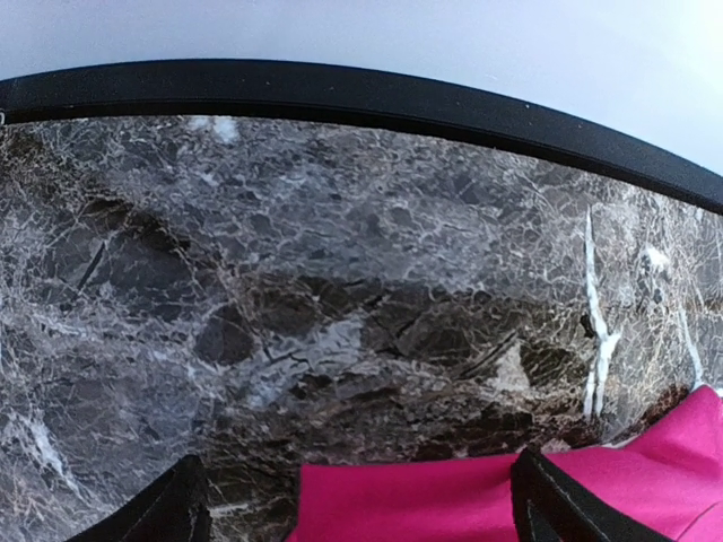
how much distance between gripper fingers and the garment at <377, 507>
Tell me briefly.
Distance from the claw tips to the garment at <377, 507> is estimated at 1.4 cm.
